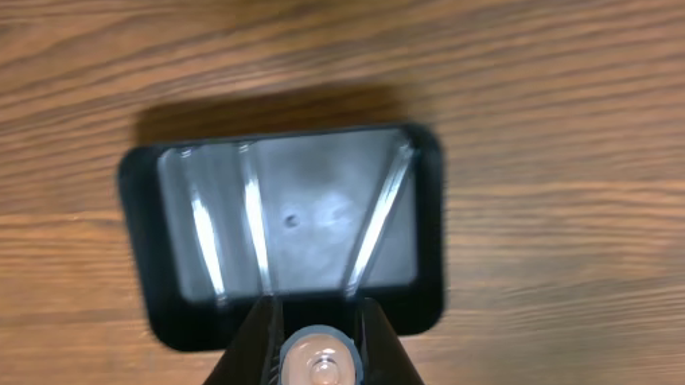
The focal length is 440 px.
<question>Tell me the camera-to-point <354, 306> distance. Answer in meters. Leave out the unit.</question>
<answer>0.307</answer>
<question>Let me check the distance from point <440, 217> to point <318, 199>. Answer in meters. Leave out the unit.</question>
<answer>0.080</answer>
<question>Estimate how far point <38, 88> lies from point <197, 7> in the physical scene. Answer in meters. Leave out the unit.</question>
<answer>0.113</answer>
